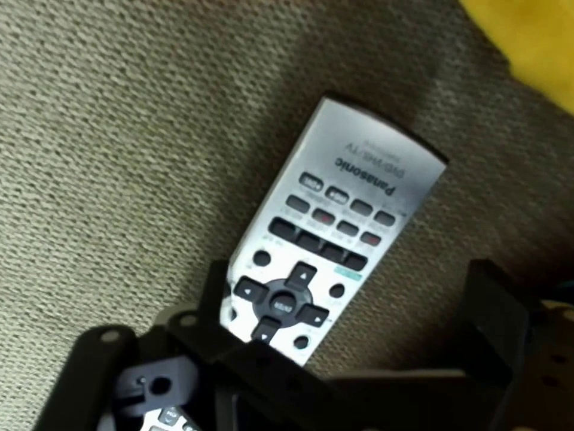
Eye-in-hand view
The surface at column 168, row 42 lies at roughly 14.5 centimetres from the camera.
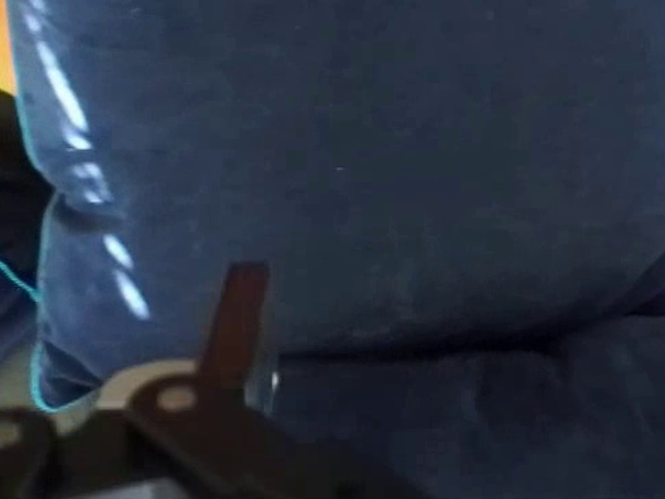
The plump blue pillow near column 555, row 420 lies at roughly 52.0 centimetres from the camera.
